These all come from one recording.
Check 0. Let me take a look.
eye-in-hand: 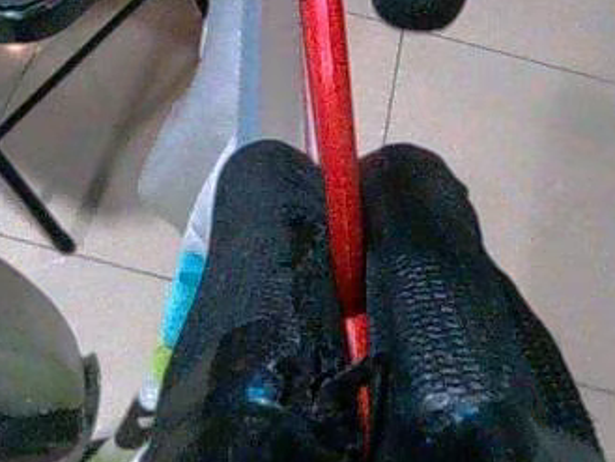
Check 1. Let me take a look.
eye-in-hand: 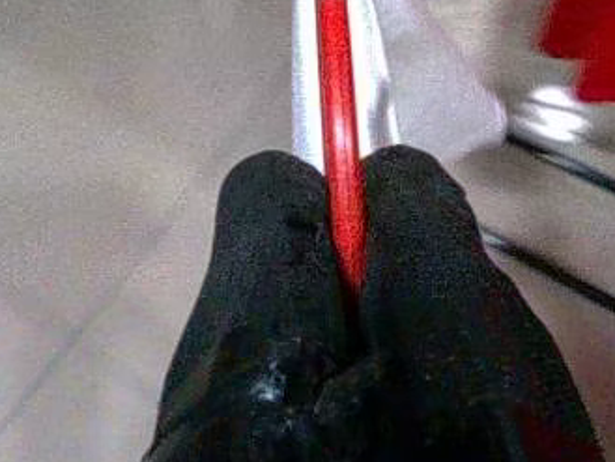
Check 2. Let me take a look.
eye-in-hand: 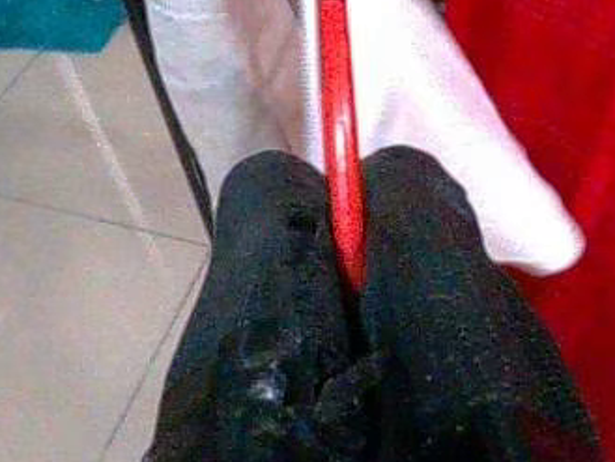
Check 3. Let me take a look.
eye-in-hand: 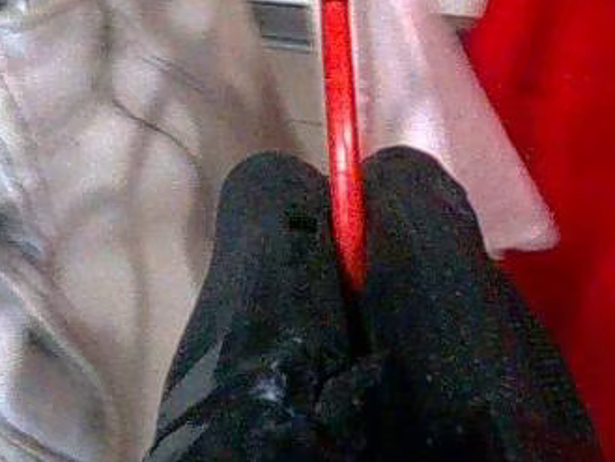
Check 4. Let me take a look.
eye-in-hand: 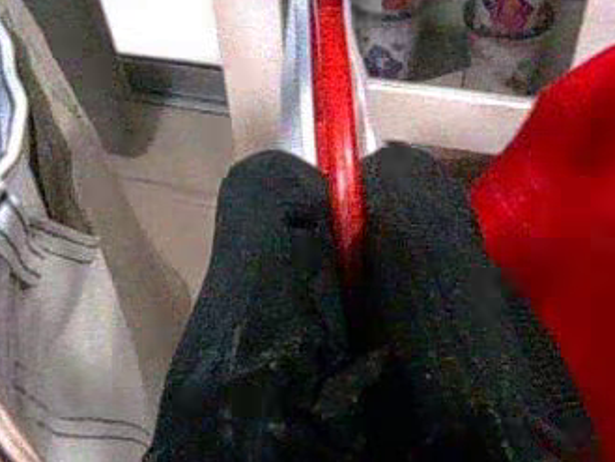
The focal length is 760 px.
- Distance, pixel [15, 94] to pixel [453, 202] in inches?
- 6 inches
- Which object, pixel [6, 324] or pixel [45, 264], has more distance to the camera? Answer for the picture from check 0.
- Pixel [45, 264]
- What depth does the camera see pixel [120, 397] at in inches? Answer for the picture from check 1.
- 33 inches
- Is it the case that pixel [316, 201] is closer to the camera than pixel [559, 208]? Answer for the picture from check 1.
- Yes
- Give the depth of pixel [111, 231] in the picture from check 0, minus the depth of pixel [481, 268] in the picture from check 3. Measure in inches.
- 36 inches
